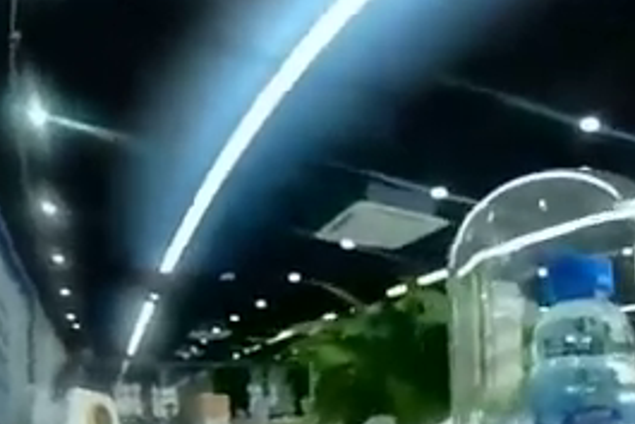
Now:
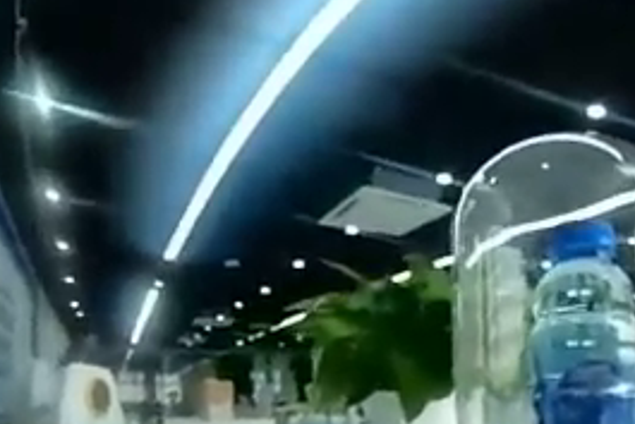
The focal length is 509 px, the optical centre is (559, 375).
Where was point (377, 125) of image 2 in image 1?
[372, 140]
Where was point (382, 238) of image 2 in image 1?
[377, 252]
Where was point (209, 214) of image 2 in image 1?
[205, 227]
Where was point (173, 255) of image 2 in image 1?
[169, 268]
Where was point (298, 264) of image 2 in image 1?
[294, 278]
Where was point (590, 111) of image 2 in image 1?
[584, 125]
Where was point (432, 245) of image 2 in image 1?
[428, 261]
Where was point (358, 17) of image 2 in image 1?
[352, 32]
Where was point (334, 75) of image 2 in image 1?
[328, 89]
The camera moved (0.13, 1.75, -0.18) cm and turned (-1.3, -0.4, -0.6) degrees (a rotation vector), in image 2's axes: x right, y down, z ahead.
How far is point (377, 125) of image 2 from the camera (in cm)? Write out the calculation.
In image 1: (372, 140)
Lens distortion: too large to triangulate
Estimated depth ~ 304.6 cm
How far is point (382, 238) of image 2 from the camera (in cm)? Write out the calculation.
In image 1: (377, 252)
Lens distortion: too large to triangulate
Estimated depth ~ 459.1 cm
